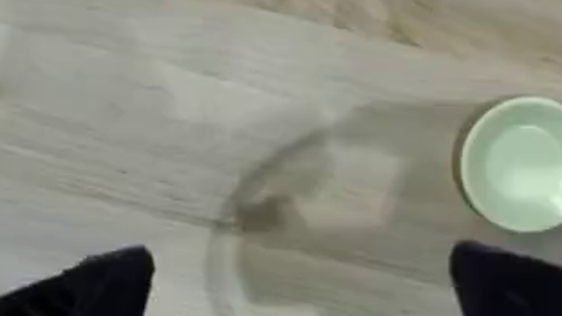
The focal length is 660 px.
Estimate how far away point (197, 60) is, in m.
0.399
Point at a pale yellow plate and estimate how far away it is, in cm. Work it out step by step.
Position in the image: (528, 150)
Opposite edges: (526, 98), (526, 232)
Size in pixels = 232 − 98 = 134 px
Actual size ≈ 7.8 cm
Depth = focal length × actual size ÷ size in pixels = 660 × 7.8 ÷ 134 = 38.4 cm
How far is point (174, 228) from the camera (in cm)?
40.9
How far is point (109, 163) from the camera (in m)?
0.406
